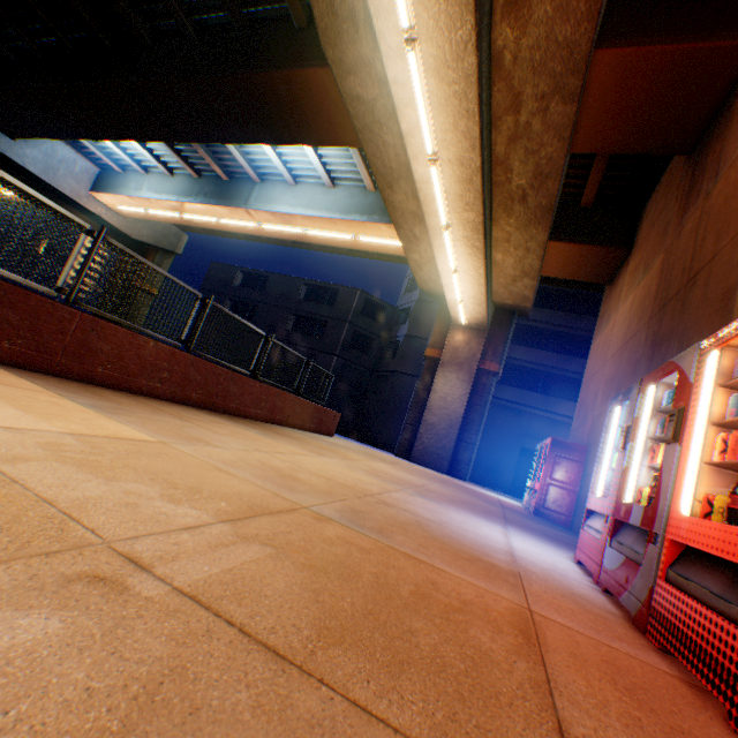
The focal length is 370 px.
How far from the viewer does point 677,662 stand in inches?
80.4

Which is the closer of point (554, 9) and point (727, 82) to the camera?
point (554, 9)

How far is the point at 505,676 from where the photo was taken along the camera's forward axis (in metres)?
1.30

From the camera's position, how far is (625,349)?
26.4 feet

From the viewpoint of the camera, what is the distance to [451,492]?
758cm

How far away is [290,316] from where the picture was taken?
107 ft

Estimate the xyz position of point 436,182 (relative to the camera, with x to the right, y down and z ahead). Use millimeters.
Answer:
(1443, -3982, 7891)

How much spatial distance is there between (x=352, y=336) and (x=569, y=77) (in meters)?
26.1

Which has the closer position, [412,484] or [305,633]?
[305,633]

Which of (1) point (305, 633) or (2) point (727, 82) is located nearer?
(1) point (305, 633)

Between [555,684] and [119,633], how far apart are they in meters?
1.47

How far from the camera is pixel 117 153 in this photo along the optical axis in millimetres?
17766

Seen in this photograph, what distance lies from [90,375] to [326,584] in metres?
5.54

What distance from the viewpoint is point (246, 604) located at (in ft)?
3.94

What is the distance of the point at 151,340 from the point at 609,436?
272 inches

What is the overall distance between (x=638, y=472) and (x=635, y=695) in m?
2.47

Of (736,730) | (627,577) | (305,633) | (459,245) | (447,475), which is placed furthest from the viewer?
(447,475)

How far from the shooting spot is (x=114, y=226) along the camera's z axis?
20.6m

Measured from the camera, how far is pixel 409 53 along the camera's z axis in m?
5.45

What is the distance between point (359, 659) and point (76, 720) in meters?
0.72

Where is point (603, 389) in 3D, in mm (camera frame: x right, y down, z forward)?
(5768, 496, 9070)

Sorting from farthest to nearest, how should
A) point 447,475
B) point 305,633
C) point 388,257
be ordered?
1. point 388,257
2. point 447,475
3. point 305,633

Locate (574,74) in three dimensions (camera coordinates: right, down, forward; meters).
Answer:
(3.18, -4.55, 5.70)
